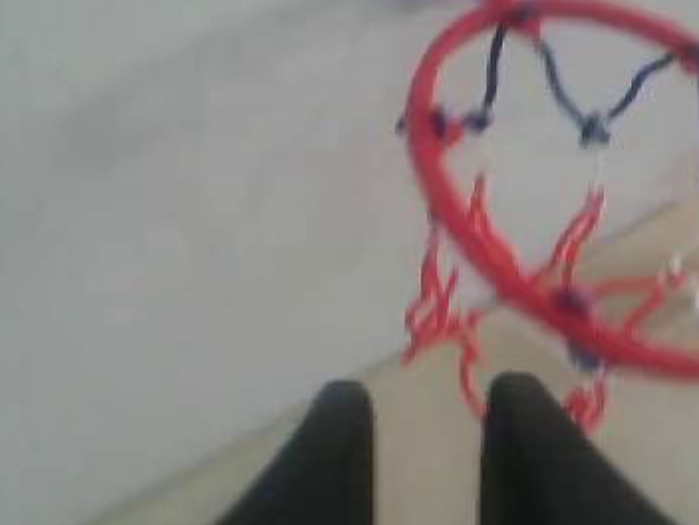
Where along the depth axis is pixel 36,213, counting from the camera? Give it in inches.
Depth: 7.9 in.
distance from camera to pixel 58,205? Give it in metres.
Depth: 0.203 m.
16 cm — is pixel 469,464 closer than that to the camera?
no
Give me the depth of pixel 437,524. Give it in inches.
It's roughly 14.9 in from the lens.
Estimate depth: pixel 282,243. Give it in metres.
Somewhere near 0.269 m.
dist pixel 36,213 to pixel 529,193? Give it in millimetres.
Best guess: 189 mm.
